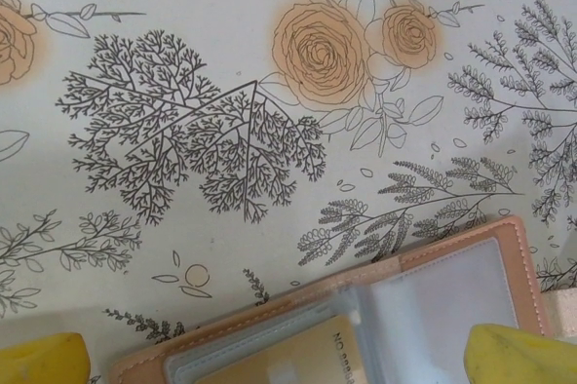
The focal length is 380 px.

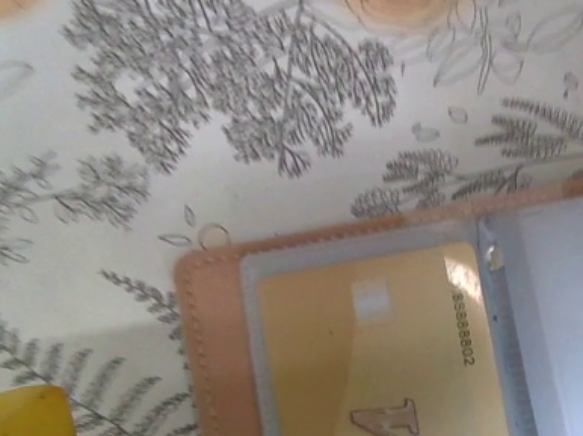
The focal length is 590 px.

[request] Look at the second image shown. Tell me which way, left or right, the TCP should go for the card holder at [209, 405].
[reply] Aligning the TCP with the card holder at [209, 405] requires a shift to the left.
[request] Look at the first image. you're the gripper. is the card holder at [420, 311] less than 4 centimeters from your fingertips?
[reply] No
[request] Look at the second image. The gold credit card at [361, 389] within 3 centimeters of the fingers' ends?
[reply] No
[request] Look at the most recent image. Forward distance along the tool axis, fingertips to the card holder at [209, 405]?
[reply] The gripper's remaining advance to be level with the card holder at [209, 405] is 3.4 centimeters.
